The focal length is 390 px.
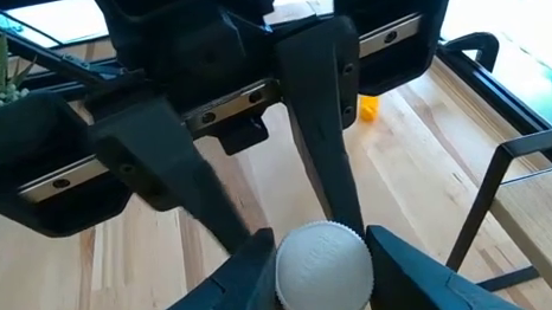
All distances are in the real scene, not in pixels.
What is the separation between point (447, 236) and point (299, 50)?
0.958 ft

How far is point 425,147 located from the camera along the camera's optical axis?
0.447 metres

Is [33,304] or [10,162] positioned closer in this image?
[10,162]

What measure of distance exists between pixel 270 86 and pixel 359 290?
91mm

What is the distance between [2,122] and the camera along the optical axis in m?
0.133

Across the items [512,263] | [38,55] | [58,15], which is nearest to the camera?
[512,263]

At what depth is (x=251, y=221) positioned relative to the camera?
394 millimetres

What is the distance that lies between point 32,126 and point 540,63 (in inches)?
96.00

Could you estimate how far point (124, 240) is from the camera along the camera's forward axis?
0.390 metres

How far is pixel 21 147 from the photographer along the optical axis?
5.16 inches

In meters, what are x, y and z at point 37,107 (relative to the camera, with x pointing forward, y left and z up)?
(0.135, 0.082, 0.016)

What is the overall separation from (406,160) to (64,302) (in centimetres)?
37.7

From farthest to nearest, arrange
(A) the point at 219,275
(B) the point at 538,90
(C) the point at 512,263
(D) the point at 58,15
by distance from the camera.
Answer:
(B) the point at 538,90, (D) the point at 58,15, (C) the point at 512,263, (A) the point at 219,275

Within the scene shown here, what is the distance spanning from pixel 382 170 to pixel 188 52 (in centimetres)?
32.7

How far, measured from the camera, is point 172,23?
0.468ft

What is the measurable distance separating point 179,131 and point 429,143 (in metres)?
0.381

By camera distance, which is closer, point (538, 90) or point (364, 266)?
point (364, 266)

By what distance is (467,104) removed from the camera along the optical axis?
0.497 meters

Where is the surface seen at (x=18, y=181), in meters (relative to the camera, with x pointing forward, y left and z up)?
(0.139, 0.093, -0.010)

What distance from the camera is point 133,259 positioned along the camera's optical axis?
37.3 cm

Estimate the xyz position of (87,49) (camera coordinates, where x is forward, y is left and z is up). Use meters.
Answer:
(0.689, 0.330, 0.185)

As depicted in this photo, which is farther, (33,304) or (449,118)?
(449,118)

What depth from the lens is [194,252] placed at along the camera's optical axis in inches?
14.65
